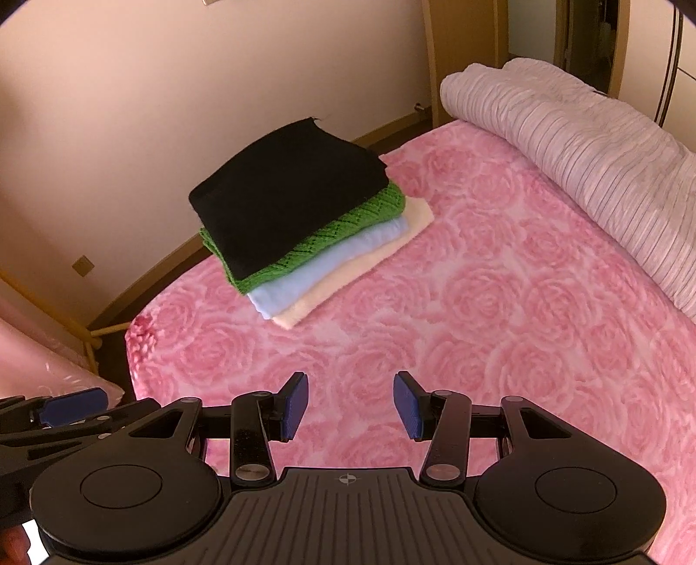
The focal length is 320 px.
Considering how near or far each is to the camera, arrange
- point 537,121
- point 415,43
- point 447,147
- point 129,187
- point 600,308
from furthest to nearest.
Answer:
point 415,43, point 129,187, point 447,147, point 537,121, point 600,308

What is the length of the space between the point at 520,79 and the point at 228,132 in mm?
1113

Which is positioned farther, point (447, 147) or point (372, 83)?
point (372, 83)

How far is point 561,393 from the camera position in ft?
1.20

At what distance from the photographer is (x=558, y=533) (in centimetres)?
3.5

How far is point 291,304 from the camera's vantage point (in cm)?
44.4

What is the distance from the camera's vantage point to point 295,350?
46.1 centimetres

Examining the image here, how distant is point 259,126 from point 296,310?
1138mm

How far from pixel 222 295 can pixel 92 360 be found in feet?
3.48

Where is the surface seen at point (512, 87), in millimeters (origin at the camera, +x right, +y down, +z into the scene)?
(376, -488, 552)

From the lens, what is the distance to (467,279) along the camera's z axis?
0.48m

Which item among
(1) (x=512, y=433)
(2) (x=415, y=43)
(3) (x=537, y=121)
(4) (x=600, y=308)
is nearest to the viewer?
(1) (x=512, y=433)

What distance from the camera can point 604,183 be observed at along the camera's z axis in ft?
1.40

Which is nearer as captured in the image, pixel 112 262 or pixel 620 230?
pixel 620 230

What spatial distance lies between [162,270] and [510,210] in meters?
1.48

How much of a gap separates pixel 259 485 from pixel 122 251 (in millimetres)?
1542

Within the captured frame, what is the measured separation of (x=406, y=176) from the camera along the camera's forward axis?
0.61 metres

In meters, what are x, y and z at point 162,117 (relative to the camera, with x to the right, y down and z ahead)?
(-0.711, -0.702, 0.946)

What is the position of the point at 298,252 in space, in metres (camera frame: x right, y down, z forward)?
(-0.064, -0.063, 0.418)

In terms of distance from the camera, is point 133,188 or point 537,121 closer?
point 537,121

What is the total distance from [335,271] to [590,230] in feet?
1.63

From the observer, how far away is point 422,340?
442 mm

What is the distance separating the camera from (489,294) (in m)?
0.46
